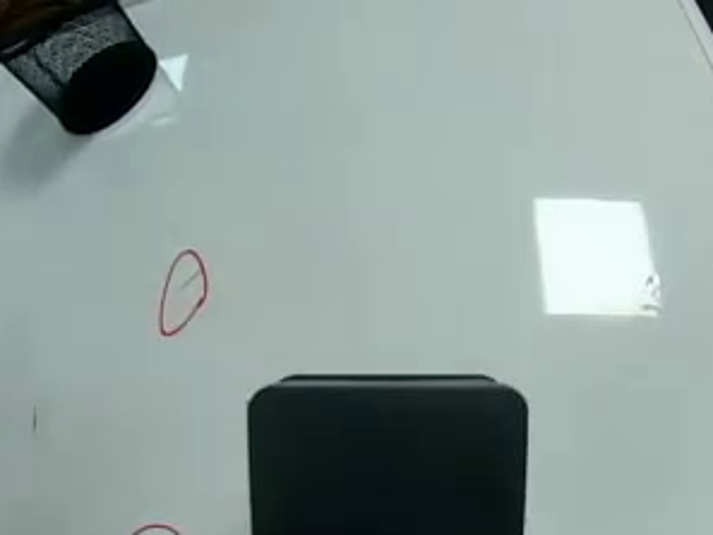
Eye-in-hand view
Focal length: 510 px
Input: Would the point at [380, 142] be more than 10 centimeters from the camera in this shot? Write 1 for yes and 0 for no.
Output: 1
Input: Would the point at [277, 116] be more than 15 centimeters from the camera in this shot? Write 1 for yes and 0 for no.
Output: 1
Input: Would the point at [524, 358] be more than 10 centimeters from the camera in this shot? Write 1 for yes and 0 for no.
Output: 1
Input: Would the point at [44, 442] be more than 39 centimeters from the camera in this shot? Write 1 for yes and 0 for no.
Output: 0
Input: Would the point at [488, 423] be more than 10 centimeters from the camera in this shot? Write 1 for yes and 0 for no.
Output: 0
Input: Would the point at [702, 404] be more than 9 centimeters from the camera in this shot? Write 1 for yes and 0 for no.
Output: 1
